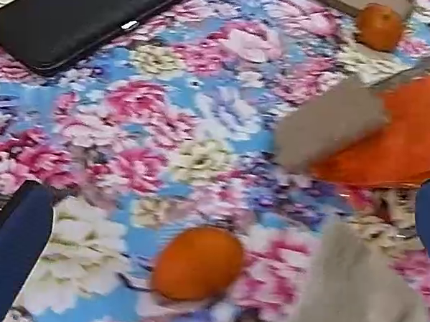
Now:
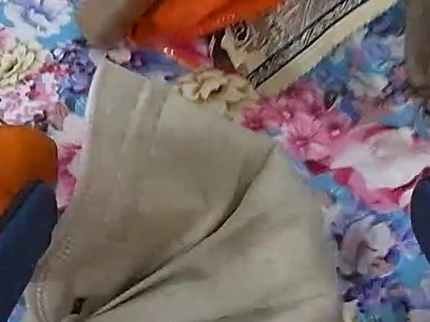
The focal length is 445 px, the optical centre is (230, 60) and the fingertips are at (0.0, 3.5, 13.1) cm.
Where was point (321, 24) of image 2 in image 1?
out of view
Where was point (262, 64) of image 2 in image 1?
[413, 224]
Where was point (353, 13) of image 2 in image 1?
out of view
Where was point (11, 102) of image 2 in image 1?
[203, 197]
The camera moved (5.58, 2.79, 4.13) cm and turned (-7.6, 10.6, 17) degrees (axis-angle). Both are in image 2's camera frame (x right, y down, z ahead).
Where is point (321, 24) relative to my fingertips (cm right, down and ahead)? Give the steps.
In image 1: out of view, so can't triangulate
Depth by eye ≈ 16.4 cm
Right of the camera = (x - centre x) · depth / focal length = (321 - 230) · 16.4 / 445 = 3.4 cm
Down from the camera = (y - centre y) · depth / focal length = (24 - 60) · 16.4 / 445 = -1.3 cm
From the fingertips = (right, down, depth) - fingertips = (3.4, -1.3, 16.4) - (0.0, 3.5, 13.1) = (3.4, -4.8, 3.3) cm
Between the fingers? no
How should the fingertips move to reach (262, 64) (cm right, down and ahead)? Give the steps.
In image 1: (413, 224)
Lens distortion: too large to triangulate
Depth by eye ≈ 17.5 cm
Right of the camera = (x - centre x) · depth / focal length = (262 - 230) · 17.5 / 445 = 1.3 cm
Down from the camera = (y - centre y) · depth / focal length = (64 - 60) · 17.5 / 445 = 0.2 cm
From the fingertips = (right, down, depth) - fingertips = (1.3, 0.2, 17.5) - (0.0, 3.5, 13.1) = (1.3, -3.3, 4.4) cm
Between the fingers? no
